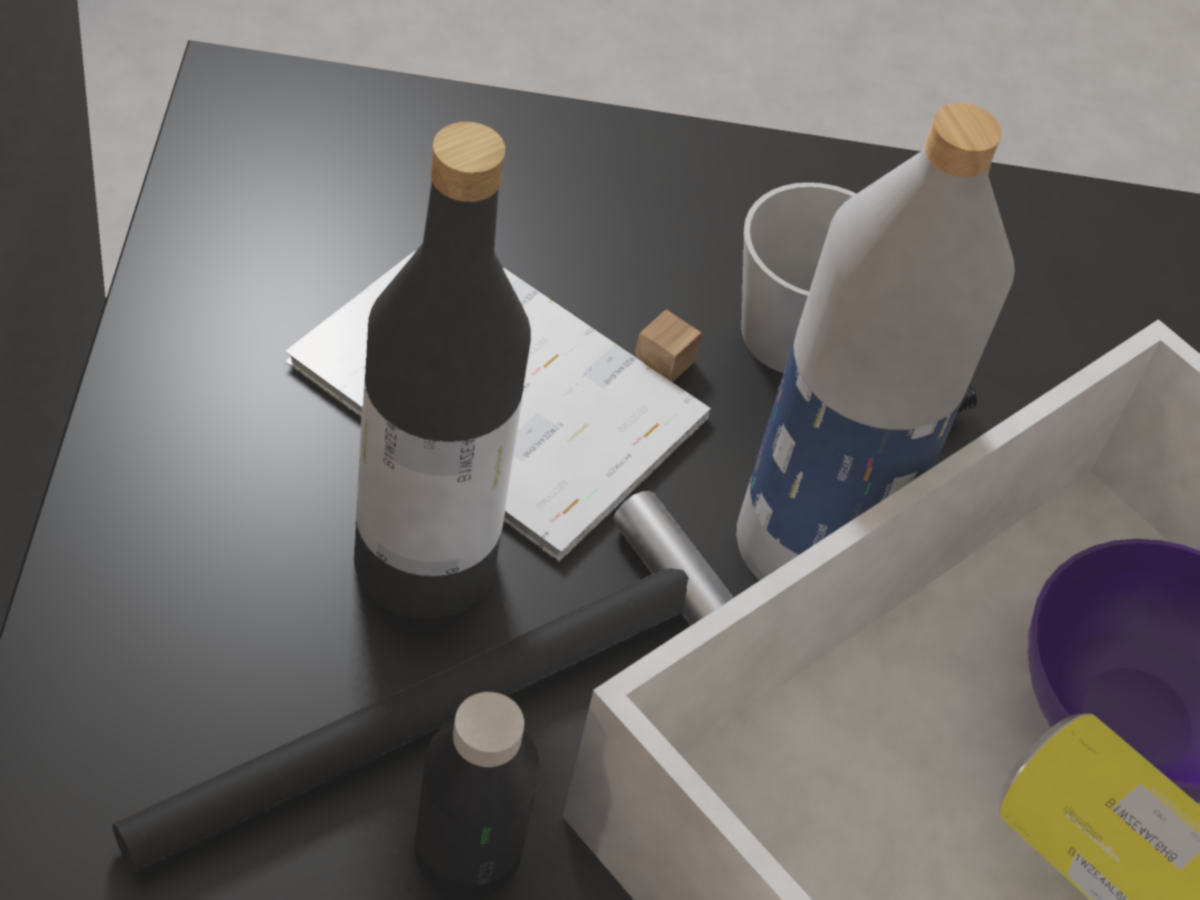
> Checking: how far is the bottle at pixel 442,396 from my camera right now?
Approximately 89.9 centimetres.
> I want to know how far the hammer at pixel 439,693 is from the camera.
Approximately 98.6 centimetres.
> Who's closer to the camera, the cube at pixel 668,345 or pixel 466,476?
Pixel 466,476.
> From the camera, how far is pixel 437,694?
Approximately 98.6 centimetres.
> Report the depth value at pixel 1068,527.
Approximately 113.2 centimetres.
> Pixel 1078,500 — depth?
Approximately 114.5 centimetres.
